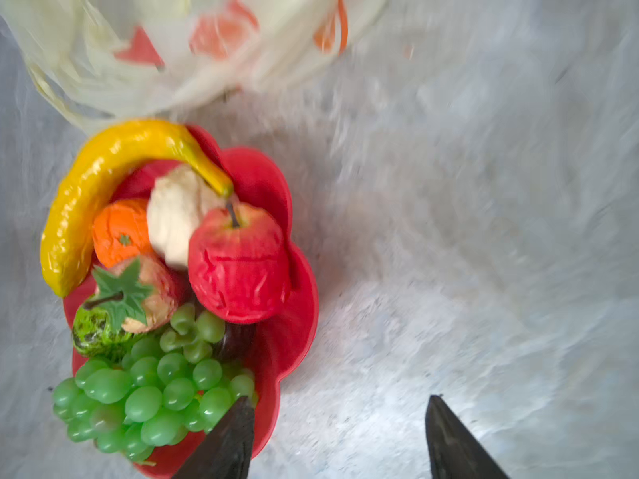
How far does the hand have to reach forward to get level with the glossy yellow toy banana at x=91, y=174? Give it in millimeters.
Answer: About 146 mm, forward only.
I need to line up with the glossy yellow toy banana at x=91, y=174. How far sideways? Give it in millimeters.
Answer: Around 193 mm left.
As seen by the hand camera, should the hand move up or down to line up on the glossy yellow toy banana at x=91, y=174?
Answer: Shift up, then it points at the glossy yellow toy banana at x=91, y=174.
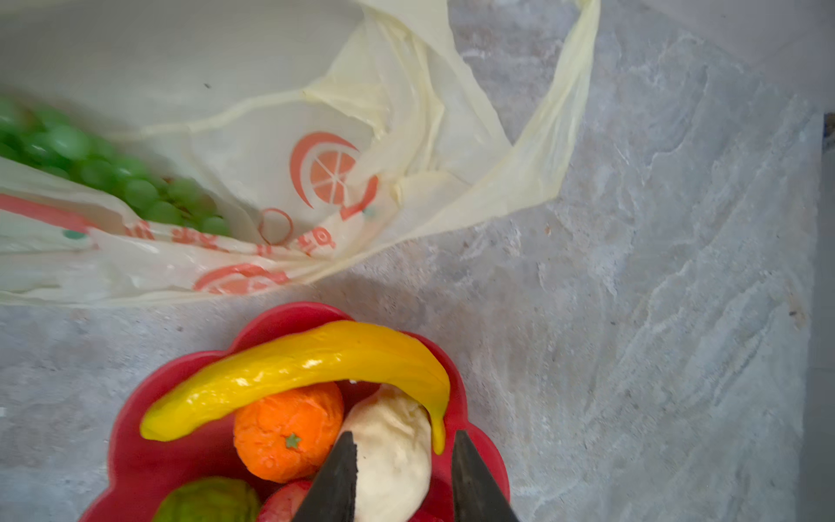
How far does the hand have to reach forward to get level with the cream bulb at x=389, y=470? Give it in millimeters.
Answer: About 42 mm, forward only.
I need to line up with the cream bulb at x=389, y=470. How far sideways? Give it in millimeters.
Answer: Around 11 mm left.
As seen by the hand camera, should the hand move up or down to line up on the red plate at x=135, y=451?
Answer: Shift down, then it points at the red plate at x=135, y=451.
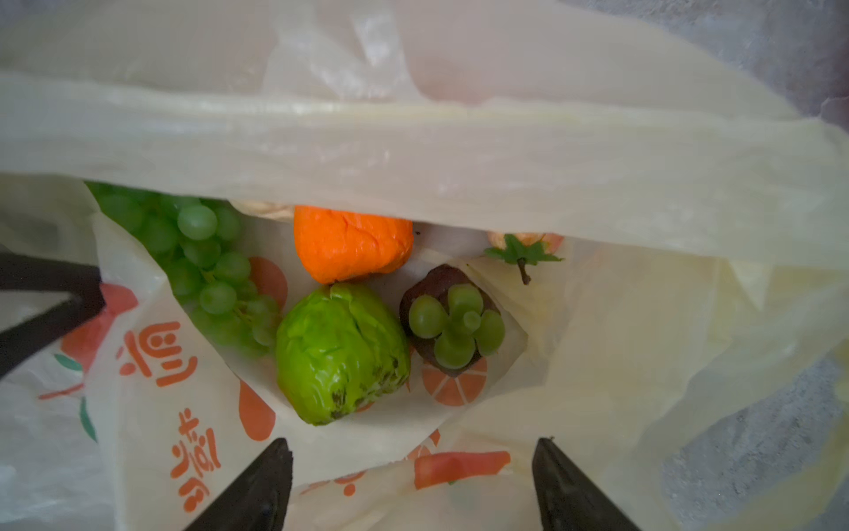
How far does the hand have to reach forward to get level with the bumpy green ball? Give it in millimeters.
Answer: About 48 mm, forward only.
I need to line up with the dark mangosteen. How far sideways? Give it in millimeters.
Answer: Around 20 mm right.
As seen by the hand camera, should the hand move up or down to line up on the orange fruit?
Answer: Shift up, then it points at the orange fruit.
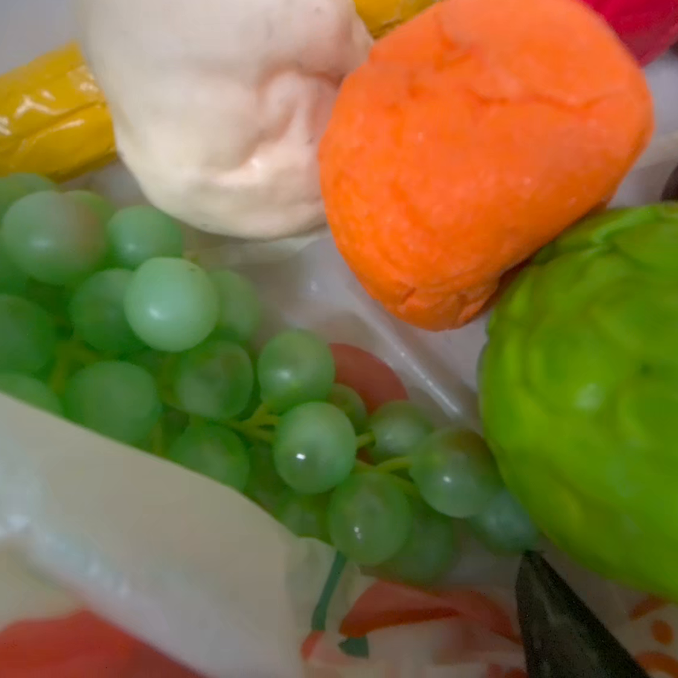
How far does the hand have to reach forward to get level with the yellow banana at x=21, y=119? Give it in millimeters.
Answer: About 79 mm, forward only.
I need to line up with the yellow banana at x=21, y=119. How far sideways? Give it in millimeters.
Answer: Around 113 mm left.
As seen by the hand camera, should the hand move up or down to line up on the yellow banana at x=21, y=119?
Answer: Shift up, then it points at the yellow banana at x=21, y=119.
